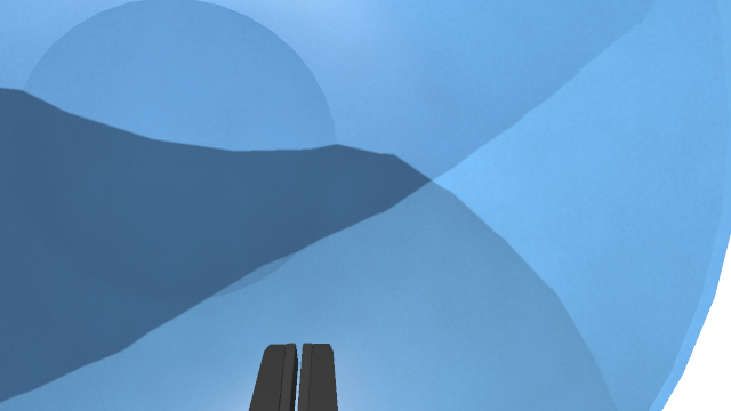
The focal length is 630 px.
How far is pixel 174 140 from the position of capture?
0.490ft

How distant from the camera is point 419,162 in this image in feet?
0.515

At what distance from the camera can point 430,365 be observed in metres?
0.156

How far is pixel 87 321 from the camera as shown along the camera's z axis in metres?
0.156

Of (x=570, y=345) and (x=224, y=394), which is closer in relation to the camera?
(x=570, y=345)

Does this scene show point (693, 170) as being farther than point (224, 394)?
No

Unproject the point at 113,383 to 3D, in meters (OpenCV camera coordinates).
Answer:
(-0.063, 0.044, 0.156)

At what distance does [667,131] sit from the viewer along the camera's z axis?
0.368 ft

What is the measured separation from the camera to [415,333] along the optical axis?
0.160 meters

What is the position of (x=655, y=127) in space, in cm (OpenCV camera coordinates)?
(5.3, -1.4, 11.4)

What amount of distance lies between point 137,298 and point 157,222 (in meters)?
0.021

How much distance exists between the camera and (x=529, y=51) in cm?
12.9

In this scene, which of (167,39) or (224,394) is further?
(224,394)

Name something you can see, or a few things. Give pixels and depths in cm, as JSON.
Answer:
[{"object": "bowl", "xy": [360, 200], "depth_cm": 16.3}]

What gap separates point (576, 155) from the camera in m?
0.132

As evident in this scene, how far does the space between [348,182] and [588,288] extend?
0.210ft

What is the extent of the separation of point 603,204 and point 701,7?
0.045 metres

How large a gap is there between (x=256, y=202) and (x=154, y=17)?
4.9cm
